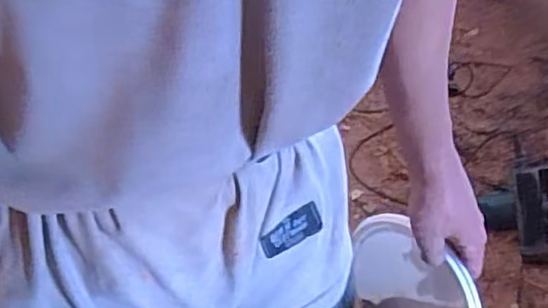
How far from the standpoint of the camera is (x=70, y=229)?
465 millimetres

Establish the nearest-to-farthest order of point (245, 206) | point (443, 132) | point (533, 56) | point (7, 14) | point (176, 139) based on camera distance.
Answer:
point (7, 14)
point (176, 139)
point (245, 206)
point (443, 132)
point (533, 56)

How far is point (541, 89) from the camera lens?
2594mm

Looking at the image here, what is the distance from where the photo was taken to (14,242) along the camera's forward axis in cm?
49.3

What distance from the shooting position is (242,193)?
0.47 m

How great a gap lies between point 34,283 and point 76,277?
0.04 m

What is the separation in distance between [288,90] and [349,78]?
0.04 meters

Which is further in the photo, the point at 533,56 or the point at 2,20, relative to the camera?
the point at 533,56

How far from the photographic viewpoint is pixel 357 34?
0.35 meters

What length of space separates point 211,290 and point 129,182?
0.608ft

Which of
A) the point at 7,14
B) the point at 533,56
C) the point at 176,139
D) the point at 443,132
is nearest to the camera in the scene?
the point at 7,14

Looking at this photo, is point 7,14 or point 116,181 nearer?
point 7,14

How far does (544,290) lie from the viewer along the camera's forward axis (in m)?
1.76

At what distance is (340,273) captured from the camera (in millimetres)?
606

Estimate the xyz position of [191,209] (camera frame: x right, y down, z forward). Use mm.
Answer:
(-62, 41, 457)

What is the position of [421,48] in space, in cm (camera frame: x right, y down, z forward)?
(11.8, -8.5, 52.3)

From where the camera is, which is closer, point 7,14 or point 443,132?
point 7,14

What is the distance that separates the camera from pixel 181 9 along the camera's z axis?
0.955ft

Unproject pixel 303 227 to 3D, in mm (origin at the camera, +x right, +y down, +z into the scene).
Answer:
(25, 65, 554)

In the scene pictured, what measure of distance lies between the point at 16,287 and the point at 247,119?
0.846 feet

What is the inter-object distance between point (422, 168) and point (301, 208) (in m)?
0.11

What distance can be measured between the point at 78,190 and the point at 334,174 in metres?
0.26

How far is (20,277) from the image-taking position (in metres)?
0.50
